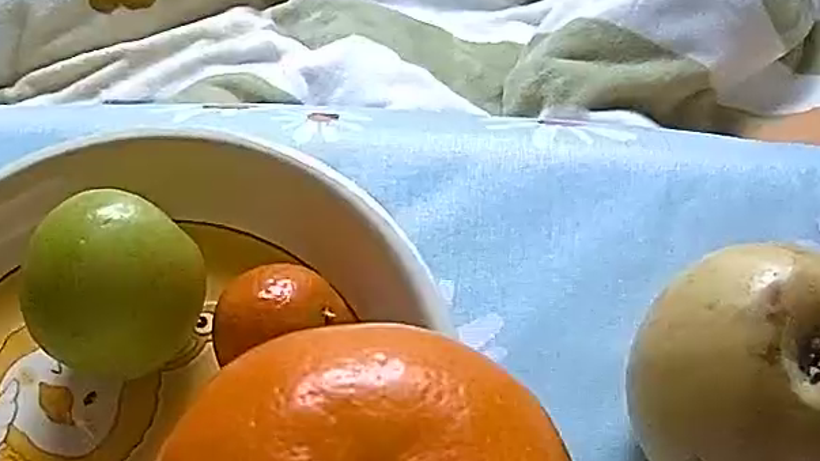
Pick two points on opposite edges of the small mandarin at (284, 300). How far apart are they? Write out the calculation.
Physical size ≈ 3.2 cm
Edges: (213, 325), (330, 285)
Size in pixels = sqrt((330 - 213)^2 + (325 - 285)^2) = 124 px
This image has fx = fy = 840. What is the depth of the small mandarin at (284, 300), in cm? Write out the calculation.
Depth = focal length * physical size / size in pixels = 840 * 3.2 / 124 = 21.7 cm
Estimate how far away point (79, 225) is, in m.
0.21
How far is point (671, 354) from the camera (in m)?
0.19
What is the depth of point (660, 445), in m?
0.19
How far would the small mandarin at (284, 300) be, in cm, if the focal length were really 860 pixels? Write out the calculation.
Depth = focal length * physical size / size in pixels = 860 * 3.2 / 124 = 22.2 cm
